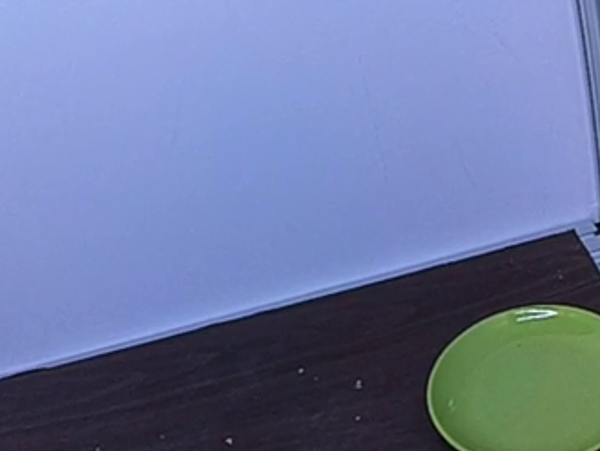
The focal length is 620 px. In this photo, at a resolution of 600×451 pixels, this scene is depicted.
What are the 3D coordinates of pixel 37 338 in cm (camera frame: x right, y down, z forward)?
(-30.4, 12.3, 66.1)

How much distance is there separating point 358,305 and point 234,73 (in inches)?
9.11

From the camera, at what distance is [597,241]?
51.5cm

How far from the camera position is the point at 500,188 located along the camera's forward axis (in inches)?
21.24

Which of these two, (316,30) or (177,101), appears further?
(177,101)

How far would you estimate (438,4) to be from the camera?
0.465 metres

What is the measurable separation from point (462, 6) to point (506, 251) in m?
0.226

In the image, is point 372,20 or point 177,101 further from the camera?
point 177,101

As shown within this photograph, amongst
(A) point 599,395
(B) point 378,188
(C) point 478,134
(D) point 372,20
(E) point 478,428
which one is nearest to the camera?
(A) point 599,395

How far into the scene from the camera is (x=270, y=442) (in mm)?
448

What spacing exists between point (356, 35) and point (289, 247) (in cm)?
20.7

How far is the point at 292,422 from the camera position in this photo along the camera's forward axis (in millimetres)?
458

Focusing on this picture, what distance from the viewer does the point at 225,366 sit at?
0.549 m

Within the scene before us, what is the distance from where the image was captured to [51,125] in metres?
0.538

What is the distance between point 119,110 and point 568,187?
41.0cm

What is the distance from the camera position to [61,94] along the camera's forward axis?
0.523 meters

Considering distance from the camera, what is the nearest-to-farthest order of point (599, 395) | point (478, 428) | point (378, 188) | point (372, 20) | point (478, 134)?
point (599, 395) → point (478, 428) → point (372, 20) → point (478, 134) → point (378, 188)

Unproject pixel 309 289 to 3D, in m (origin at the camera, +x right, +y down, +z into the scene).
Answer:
(0.009, 0.062, 0.603)

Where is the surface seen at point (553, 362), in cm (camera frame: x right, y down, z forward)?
(17.4, 9.4, 39.6)

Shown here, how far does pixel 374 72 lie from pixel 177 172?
195 millimetres

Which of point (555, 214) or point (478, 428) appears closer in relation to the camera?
point (478, 428)

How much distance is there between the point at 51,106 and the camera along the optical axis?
1.735 feet

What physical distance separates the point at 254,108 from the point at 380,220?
0.153 m
